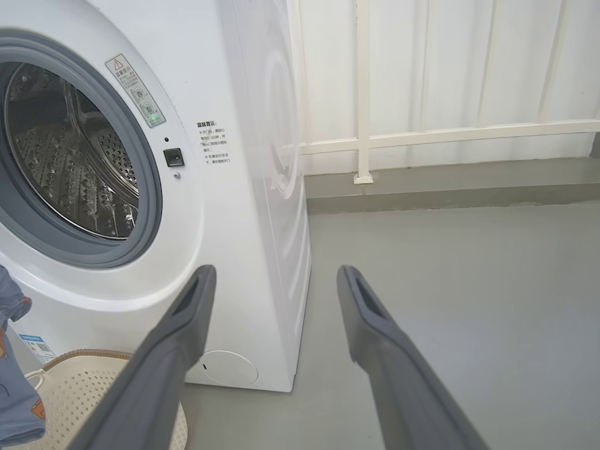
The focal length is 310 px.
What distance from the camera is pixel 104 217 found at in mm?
580

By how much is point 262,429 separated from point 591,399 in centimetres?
52.9

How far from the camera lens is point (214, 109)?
30.8cm

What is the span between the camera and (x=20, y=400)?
0.255 metres

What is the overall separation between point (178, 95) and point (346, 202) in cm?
88.3

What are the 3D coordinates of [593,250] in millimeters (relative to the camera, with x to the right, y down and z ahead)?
(737, 65, 818)

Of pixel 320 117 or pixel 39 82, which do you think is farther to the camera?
pixel 320 117

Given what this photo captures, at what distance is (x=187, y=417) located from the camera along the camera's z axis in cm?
52.9

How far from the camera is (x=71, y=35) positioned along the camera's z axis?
0.295 metres

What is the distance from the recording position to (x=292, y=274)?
0.579 m

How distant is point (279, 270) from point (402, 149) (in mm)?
940

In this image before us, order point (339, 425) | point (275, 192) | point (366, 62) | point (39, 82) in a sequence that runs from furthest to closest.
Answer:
1. point (366, 62)
2. point (39, 82)
3. point (339, 425)
4. point (275, 192)

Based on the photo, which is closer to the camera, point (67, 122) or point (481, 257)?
point (67, 122)

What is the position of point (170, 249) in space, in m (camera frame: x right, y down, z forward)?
(-0.190, 0.037, 0.434)

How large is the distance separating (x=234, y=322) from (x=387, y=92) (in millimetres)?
947

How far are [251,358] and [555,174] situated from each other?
116.0cm

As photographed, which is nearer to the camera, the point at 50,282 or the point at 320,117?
the point at 50,282

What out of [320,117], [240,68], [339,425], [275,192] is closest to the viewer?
[240,68]

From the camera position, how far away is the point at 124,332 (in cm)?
51.5

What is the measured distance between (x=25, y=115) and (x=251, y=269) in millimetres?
532

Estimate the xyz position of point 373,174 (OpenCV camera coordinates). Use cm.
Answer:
(29.1, -20.3, 126.2)

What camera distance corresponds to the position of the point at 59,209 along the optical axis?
53.1 centimetres

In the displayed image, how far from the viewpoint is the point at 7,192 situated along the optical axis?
0.446 meters
